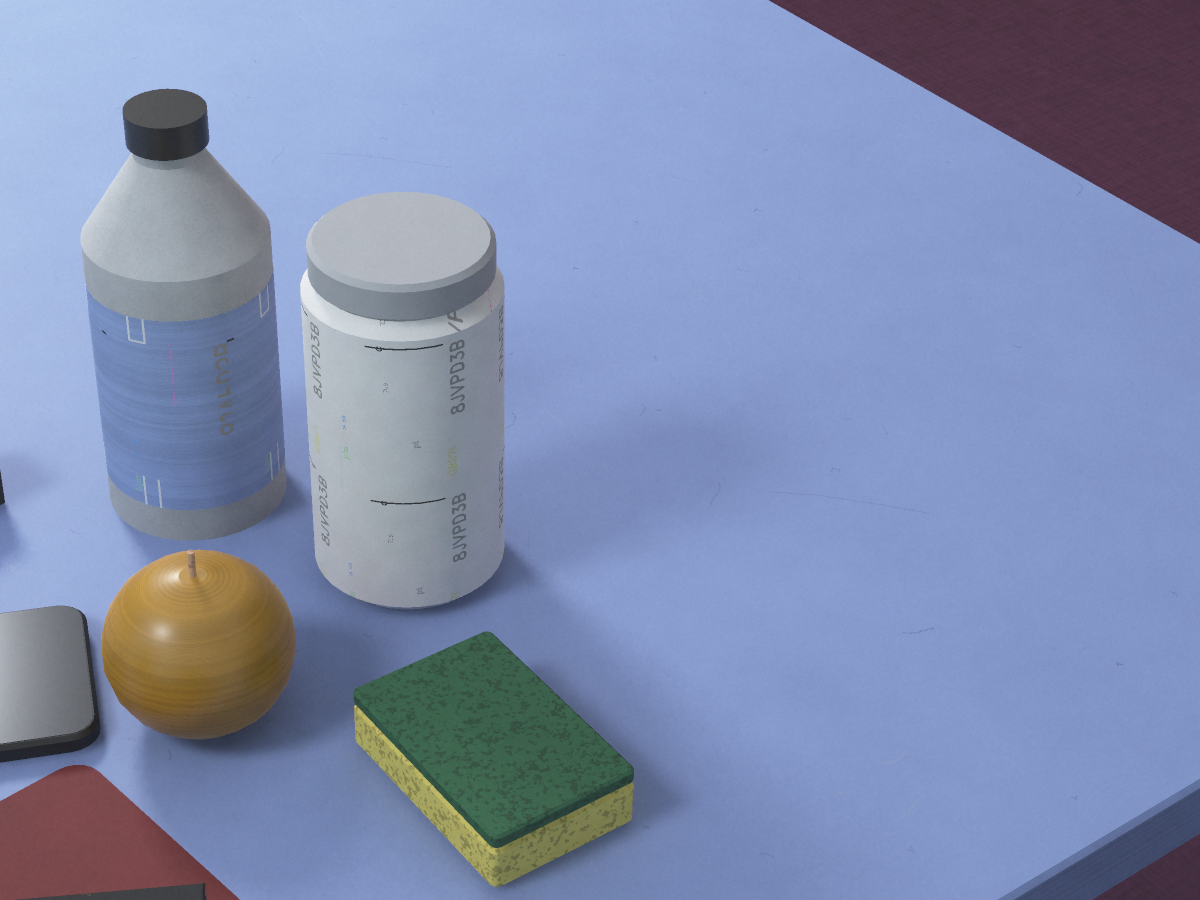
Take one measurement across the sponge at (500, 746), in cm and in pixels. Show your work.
Physical size ≈ 6.2 cm
Endpoints: (426, 816), (556, 695)
Size in the image = √((556 − 426)² + (816 − 695)²) = 178 px
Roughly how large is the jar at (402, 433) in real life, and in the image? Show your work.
Physical size ≈ 15.4 cm
Endpoints: (402, 192), (402, 608)
Size in the image = 608 − 192 = 416 px
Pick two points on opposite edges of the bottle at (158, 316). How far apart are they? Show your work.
Physical size ≈ 6.8 cm
Endpoints: (90, 322), (275, 306)
Size in the image = √((275 − 90)² + (322 − 306)²) = 186 px
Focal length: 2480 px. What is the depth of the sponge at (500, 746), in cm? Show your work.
Depth = focal length × physical size / size in the image = 2480 × 6.2 / 178 = 86.4 cm
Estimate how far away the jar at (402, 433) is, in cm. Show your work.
Depth = focal length × physical size / size in the image = 2480 × 15.4 / 416 = 91.8 cm
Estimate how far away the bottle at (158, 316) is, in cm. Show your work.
Depth = focal length × physical size / size in the image = 2480 × 6.8 / 186 = 90.7 cm
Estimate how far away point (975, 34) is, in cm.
291.1
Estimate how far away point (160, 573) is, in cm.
84.7
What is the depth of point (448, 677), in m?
0.860
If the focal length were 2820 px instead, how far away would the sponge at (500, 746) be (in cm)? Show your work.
Depth = focal length × physical size / size in the image = 2820 × 6.2 / 178 = 98.2 cm
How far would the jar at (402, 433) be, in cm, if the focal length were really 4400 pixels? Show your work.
Depth = focal length × physical size / size in the image = 4400 × 15.4 / 416 = 162.9 cm
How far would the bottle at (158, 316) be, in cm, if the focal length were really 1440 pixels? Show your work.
Depth = focal length × physical size / size in the image = 1440 × 6.8 / 186 = 52.6 cm
